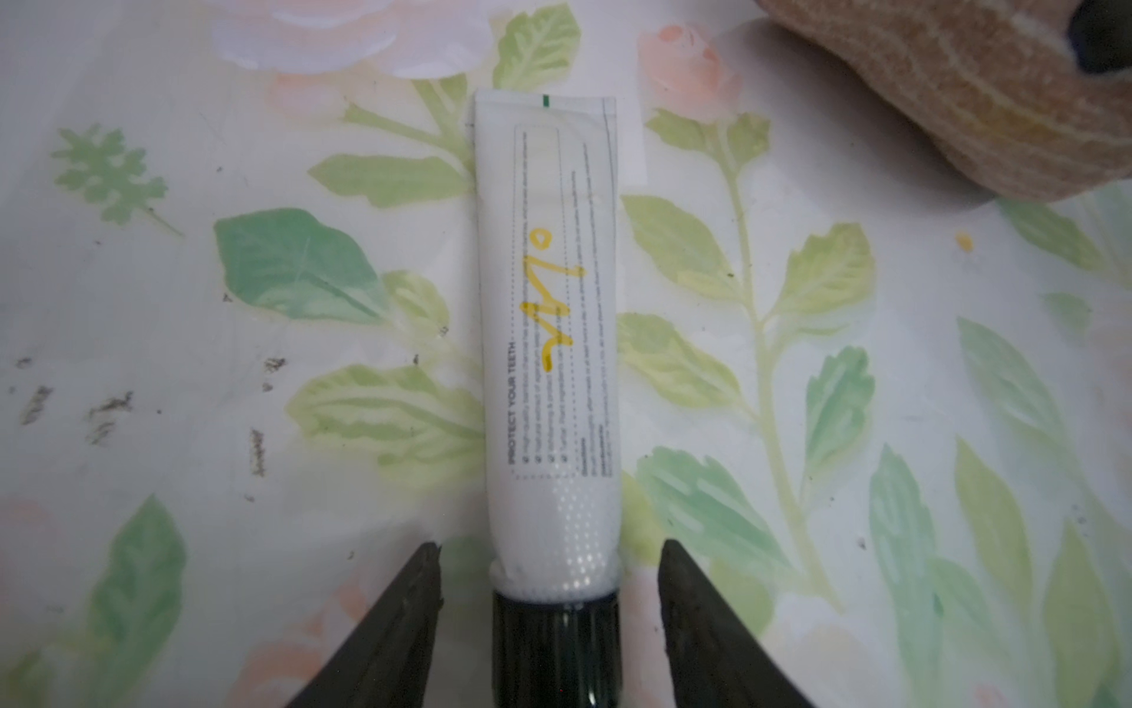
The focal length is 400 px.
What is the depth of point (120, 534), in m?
0.09
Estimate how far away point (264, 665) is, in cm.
8.7
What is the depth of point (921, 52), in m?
0.12
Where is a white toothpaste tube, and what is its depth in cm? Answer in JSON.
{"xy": [544, 138], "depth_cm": 12.7}
